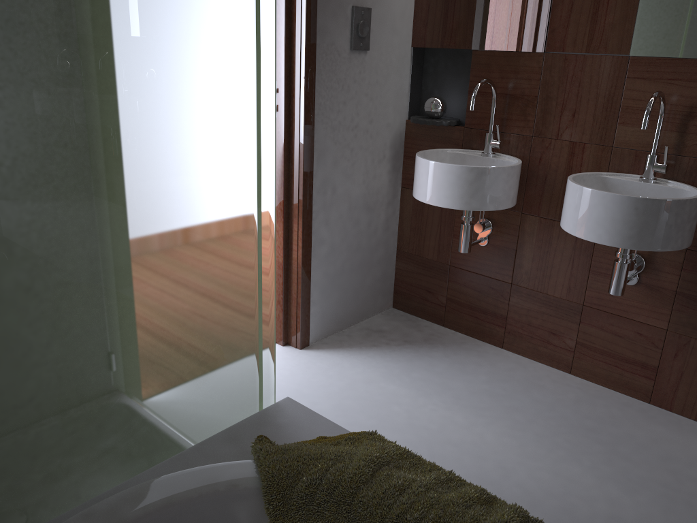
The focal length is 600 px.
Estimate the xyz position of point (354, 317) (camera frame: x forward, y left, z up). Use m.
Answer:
(2.90, -0.03, -0.27)

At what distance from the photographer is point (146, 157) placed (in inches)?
40.9

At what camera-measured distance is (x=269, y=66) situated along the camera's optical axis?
3.90ft

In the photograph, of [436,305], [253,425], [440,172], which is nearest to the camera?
[253,425]

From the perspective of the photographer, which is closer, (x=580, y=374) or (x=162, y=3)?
(x=162, y=3)

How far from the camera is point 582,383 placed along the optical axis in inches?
97.6

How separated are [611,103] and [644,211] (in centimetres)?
56

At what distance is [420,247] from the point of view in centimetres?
292

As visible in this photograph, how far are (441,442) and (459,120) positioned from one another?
139 cm

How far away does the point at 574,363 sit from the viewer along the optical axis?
2516 millimetres

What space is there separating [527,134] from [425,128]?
0.50 metres

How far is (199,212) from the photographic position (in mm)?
1151

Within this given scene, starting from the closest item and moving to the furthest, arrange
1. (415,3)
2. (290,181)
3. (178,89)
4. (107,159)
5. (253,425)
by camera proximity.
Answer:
(107,159)
(178,89)
(253,425)
(290,181)
(415,3)

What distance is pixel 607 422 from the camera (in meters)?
2.22

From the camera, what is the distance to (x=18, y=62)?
85 cm

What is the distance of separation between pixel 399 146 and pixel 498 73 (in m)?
0.57

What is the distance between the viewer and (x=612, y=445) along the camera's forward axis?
208cm

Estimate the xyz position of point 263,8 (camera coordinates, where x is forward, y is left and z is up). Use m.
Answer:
(1.14, 0.16, 0.48)

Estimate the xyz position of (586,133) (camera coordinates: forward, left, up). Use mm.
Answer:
(2277, -897, 481)

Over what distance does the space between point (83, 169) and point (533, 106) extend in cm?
190

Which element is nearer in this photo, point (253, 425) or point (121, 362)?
point (121, 362)

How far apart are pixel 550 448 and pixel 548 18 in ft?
5.14

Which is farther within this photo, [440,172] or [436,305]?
[436,305]
